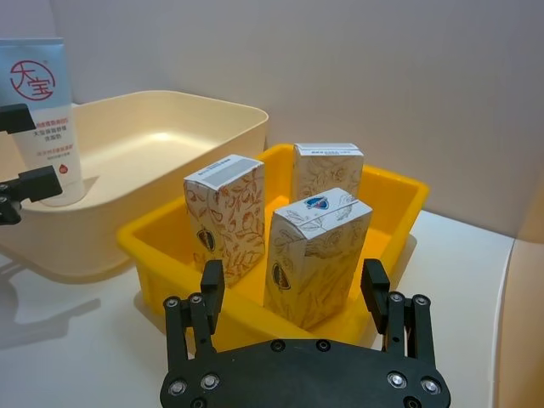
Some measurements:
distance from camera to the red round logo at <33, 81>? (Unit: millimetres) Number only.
331
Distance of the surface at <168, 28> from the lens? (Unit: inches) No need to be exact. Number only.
21
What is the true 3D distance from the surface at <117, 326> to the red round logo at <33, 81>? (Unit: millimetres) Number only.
259
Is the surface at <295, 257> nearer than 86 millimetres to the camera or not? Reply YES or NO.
NO.
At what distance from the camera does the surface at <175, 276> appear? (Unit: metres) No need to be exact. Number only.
0.21
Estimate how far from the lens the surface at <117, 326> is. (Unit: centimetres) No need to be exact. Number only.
26
